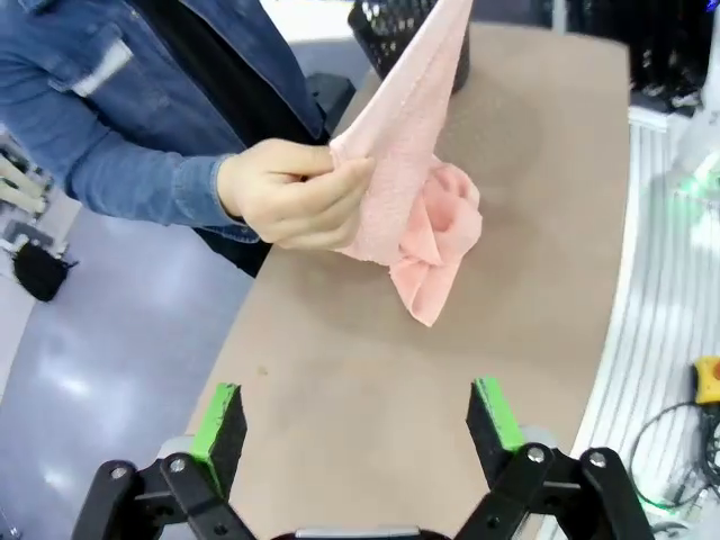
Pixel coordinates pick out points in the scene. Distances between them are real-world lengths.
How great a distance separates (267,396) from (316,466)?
0.146 m

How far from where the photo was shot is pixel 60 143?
1.319 ft

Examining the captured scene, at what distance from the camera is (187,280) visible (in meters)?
2.030

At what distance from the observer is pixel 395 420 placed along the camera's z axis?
1.879ft

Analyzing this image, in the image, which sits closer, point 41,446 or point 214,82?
point 214,82

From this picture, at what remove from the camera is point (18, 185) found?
7.690 ft

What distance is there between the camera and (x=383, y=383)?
601mm

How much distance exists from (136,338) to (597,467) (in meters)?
2.314

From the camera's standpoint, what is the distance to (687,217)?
66.0 centimetres

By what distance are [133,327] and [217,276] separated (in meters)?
0.625

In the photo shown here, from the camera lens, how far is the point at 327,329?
2.186 feet

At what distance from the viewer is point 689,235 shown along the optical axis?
2.123 ft

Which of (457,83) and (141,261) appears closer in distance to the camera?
(457,83)

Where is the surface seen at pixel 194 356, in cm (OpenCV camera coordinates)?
(-78.7, 38.1, 181.6)

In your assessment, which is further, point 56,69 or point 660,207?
point 660,207

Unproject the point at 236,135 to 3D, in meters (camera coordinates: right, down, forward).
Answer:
(-0.196, -0.226, 0.609)

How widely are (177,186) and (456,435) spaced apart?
476mm
